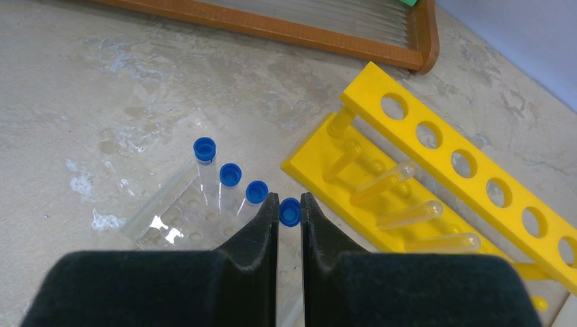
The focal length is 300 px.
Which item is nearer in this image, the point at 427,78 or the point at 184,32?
the point at 184,32

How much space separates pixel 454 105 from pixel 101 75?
0.371 m

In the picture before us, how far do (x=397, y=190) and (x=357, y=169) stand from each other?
0.138 ft

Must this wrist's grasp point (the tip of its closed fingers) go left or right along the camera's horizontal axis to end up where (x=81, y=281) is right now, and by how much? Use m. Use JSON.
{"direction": "left", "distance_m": 0.022}

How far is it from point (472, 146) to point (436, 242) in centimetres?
7.6

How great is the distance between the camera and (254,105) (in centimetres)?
28.5

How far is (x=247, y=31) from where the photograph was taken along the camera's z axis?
0.286 meters

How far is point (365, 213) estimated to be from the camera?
26.1 centimetres

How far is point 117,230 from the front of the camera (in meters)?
0.226

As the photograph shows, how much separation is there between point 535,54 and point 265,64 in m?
0.370

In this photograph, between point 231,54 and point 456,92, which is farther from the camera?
point 456,92

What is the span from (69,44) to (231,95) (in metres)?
0.150

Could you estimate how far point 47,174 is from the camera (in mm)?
227

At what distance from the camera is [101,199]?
230mm

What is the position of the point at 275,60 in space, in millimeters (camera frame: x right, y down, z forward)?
(-19, -112, 307)

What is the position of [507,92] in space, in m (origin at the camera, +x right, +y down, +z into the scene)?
(0.273, -0.095, 0.371)

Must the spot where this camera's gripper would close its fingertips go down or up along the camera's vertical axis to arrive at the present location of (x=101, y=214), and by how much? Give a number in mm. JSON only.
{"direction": "down", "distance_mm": 21}

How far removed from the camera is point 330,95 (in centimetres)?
30.9

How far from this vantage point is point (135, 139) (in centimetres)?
25.0

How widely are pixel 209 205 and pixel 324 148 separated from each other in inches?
4.47

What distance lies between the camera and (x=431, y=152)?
0.203 metres

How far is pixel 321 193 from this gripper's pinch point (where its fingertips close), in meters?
0.116

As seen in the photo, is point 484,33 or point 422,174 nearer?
point 422,174

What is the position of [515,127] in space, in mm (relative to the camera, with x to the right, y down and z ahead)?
(271, -49, 355)

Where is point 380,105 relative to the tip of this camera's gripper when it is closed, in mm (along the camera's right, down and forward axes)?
(62, -59, 56)

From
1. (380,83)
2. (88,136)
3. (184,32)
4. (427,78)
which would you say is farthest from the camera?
(427,78)

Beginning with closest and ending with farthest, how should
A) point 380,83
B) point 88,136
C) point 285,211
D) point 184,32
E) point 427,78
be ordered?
1. point 285,211
2. point 380,83
3. point 88,136
4. point 184,32
5. point 427,78
